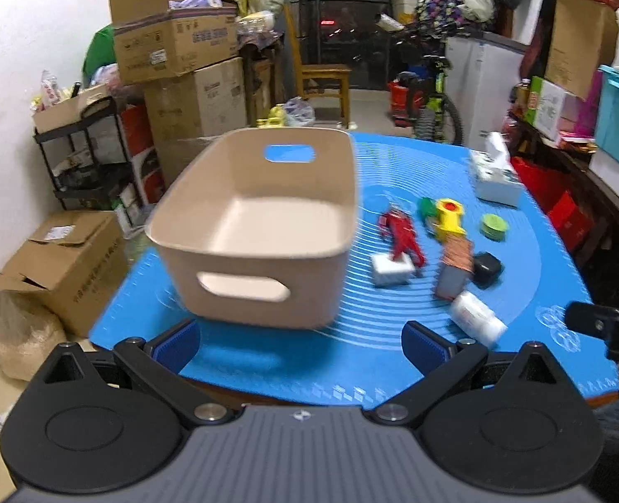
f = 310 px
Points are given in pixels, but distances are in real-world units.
What's the spatial distance between point (427, 57) and point (255, 288)? No need to be exact. 97 cm
how far apart point (332, 385) and point (493, 22)
No need to be exact. 248 cm
Point (332, 385) — depth? No need to be exact. 27 cm
